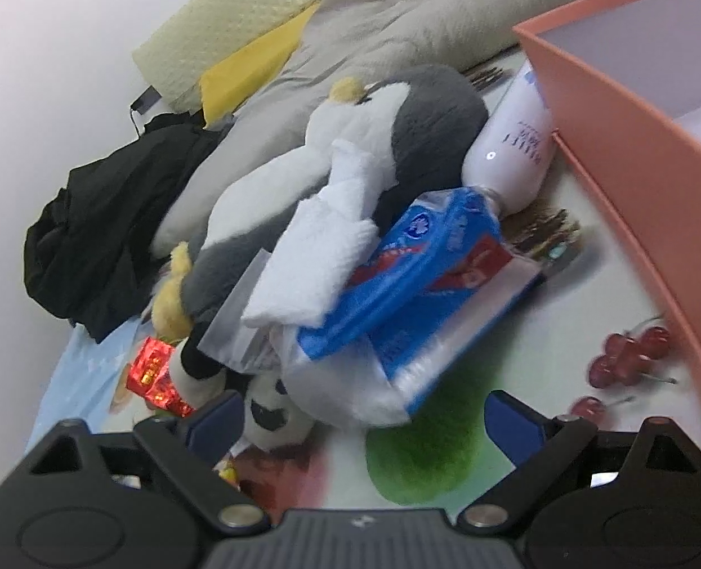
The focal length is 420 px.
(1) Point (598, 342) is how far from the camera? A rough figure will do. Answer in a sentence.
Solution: In camera coordinates, point (598, 342) has a depth of 19 centimeters.
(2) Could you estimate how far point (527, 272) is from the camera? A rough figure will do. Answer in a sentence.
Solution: The range from the camera to point (527, 272) is 22 centimeters.
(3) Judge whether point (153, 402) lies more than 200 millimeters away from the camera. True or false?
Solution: True.
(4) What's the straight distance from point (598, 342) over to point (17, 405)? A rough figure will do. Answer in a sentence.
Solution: The direct distance between point (598, 342) and point (17, 405) works out to 155 centimeters.
